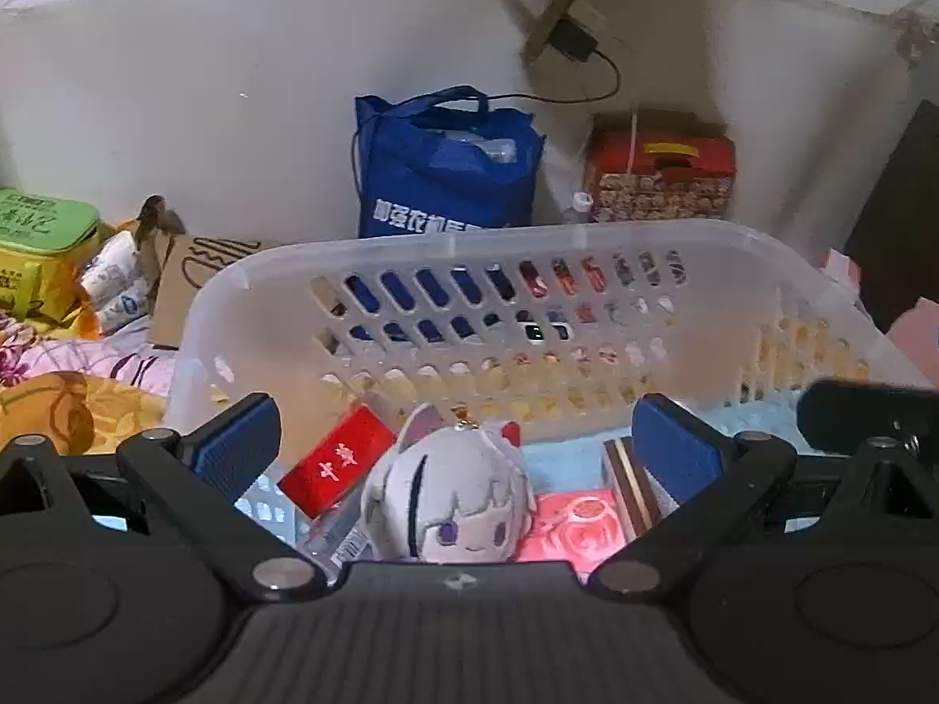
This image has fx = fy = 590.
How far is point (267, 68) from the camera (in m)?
0.804
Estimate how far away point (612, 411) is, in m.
0.332
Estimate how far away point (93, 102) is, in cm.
77.7
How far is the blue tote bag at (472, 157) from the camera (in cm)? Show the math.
Real size ≈ 27.1 cm
Opposite edges: (353, 166), (543, 153)
Size in the image = √((543 - 353)² + (166 - 153)²) = 190 px
Depth = focal length · real size / size in the image = 590 · 27.1 / 190 = 84.2 cm
